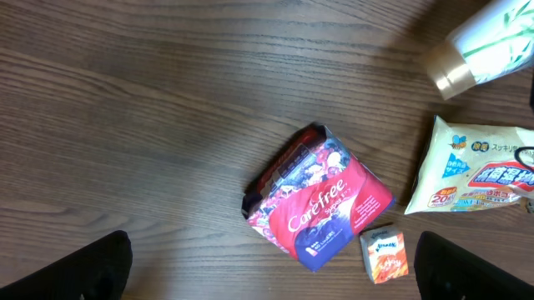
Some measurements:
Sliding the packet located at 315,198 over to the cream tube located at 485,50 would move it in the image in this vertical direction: up.
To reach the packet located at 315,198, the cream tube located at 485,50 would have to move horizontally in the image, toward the left.
